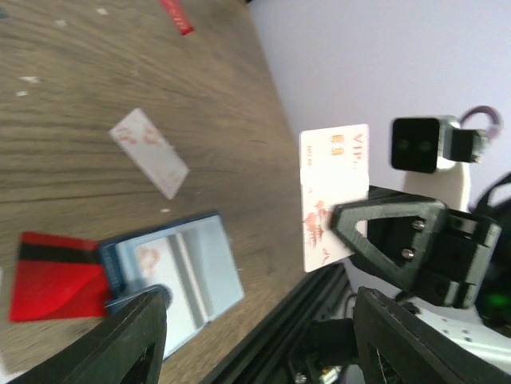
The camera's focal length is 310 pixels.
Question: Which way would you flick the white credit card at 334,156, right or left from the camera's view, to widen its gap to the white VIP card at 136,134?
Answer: right

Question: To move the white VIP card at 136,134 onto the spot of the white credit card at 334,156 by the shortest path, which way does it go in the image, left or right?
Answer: right

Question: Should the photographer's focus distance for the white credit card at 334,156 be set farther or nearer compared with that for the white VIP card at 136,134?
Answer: nearer

